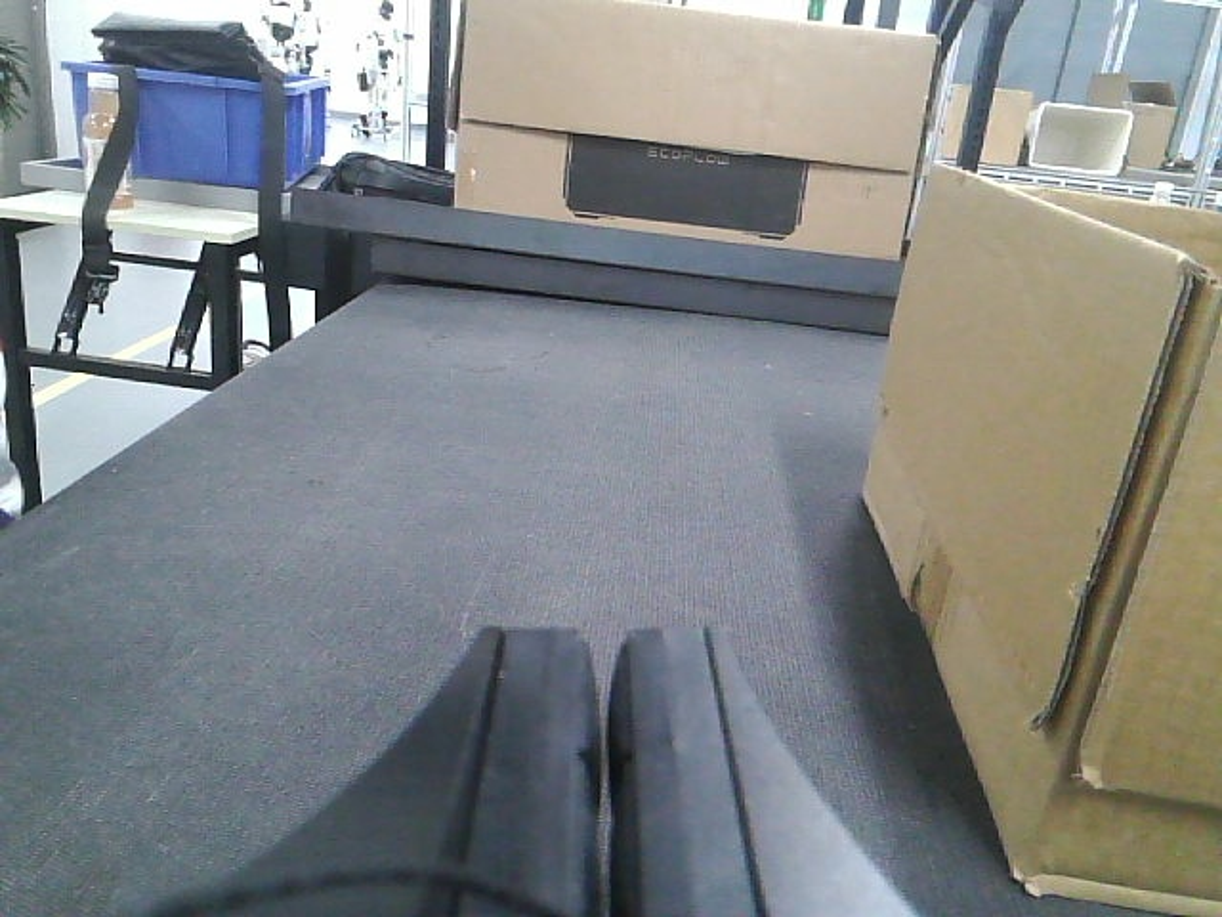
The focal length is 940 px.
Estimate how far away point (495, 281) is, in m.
0.958
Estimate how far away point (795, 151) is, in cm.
93.0
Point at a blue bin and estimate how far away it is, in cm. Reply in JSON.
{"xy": [201, 123], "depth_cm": 130.0}
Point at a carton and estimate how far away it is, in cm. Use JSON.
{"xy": [631, 115], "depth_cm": 92.0}
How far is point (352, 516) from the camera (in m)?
0.485
